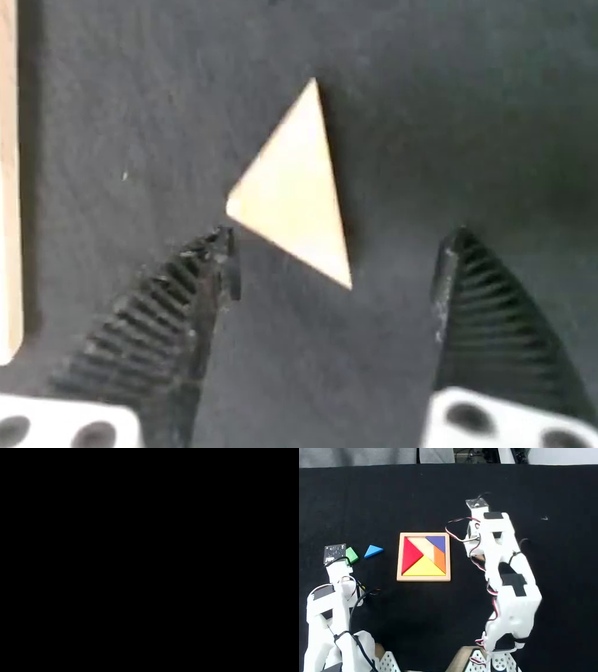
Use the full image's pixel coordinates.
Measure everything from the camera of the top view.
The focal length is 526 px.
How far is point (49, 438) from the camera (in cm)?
7.2
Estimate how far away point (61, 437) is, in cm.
7.2
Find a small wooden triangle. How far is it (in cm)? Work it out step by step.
Position in the image: (296, 193)
Opposite edges: (227, 202), (335, 183)
Size in pixels = √((335 - 227)² + (202 - 183)²) = 110 px
Physical size ≈ 2.5 cm
Distance from the camera = focal length · physical size / size in pixels = 526 · 2.5 / 110 = 12.0 cm
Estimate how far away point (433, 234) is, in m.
0.127
